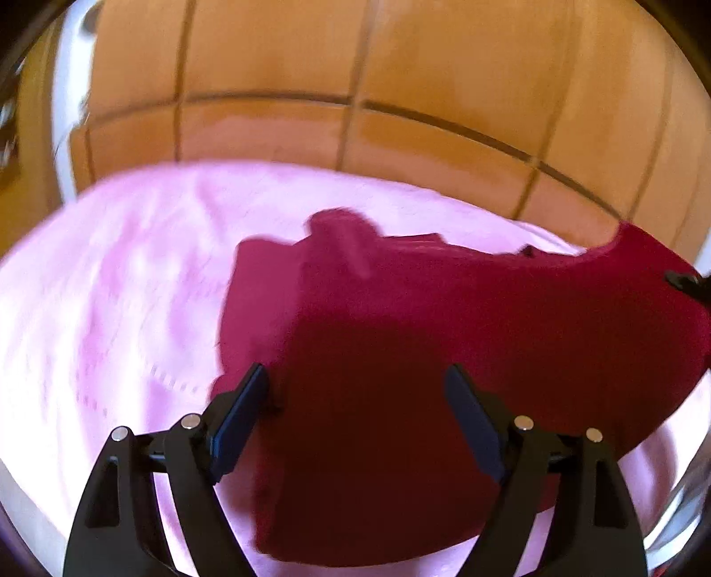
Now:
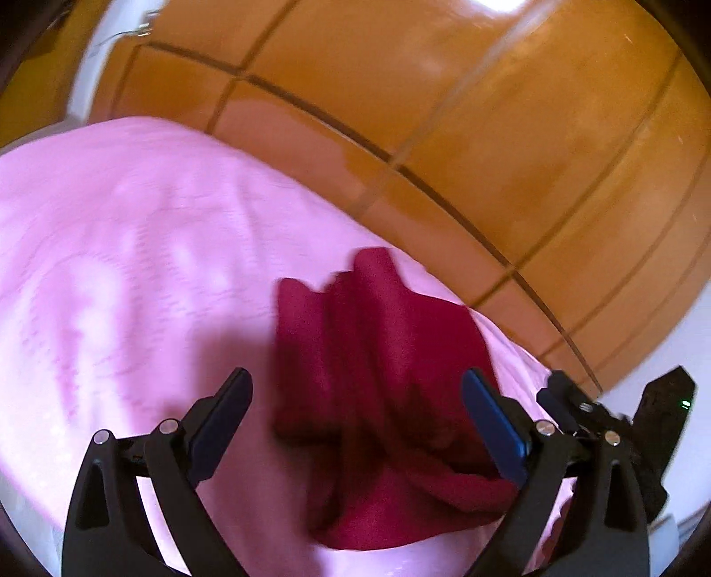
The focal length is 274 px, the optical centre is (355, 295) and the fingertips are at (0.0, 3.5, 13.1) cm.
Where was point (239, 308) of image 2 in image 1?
[194, 286]
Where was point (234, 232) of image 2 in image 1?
[192, 228]
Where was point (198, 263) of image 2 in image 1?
[154, 265]
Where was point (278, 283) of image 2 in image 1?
[237, 249]
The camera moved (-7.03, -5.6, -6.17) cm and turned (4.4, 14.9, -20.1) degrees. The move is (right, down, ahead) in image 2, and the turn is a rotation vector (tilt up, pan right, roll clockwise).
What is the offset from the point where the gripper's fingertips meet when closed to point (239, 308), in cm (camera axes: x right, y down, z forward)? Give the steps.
In image 1: (194, 286)
Lens distortion: too large to triangulate
Depth by eye ≈ 21.2 cm
Right of the camera ≈ -9.6 cm
Down from the camera ≈ 1.1 cm
Offset = (right, down, depth) − fingertips = (-9.6, 1.1, 21.2) − (0.0, 3.5, 13.1) = (-9.6, -2.4, 8.1) cm
If I closed now, would that point be between the fingertips? no
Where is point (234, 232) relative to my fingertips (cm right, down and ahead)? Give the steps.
In image 1: (192, 228)
Lens distortion: too large to triangulate
Depth by eye ≈ 26.8 cm
Right of the camera ≈ -13.0 cm
Down from the camera ≈ -6.7 cm
Offset = (right, down, depth) − fingertips = (-13.0, -6.7, 26.8) − (0.0, 3.5, 13.1) = (-13.0, -10.2, 13.7) cm
If I closed now, would that point be between the fingertips? no
